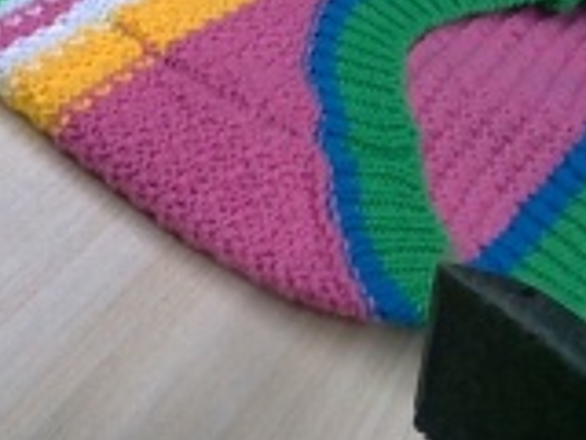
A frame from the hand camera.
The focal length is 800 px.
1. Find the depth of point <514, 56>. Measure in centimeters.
around 21.3 centimeters
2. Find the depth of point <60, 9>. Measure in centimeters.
around 16.9 centimeters
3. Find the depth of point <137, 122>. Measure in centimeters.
around 15.8 centimeters
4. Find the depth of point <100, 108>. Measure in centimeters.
around 15.7 centimeters
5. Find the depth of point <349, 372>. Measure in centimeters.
around 15.4 centimeters
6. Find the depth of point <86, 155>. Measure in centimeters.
around 15.4 centimeters
